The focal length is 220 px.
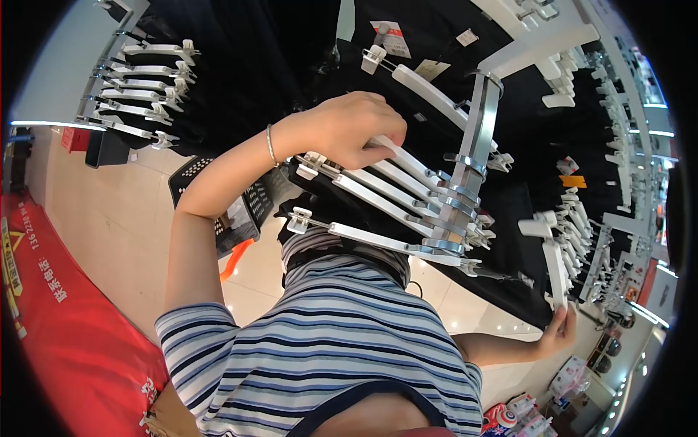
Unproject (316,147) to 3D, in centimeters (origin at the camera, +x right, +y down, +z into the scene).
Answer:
(-2.7, -7.3, 22.1)

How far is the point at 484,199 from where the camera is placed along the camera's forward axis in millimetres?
342

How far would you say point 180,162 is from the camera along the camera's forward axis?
4.202 feet

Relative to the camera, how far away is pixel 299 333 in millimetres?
190

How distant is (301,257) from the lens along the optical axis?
1.453 ft

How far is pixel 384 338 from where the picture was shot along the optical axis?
0.208m

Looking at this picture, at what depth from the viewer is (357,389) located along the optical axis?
0.149 m

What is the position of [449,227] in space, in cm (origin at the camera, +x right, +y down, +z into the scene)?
(9.2, 0.8, 18.1)

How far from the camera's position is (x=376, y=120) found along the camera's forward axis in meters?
0.196

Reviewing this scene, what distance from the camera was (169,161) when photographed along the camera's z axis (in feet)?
4.280

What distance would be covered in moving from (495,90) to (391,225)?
0.246 meters

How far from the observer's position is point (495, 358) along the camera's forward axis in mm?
289

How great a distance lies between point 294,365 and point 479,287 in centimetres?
49.6

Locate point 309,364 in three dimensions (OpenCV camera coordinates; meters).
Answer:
(-0.030, 0.126, 0.163)
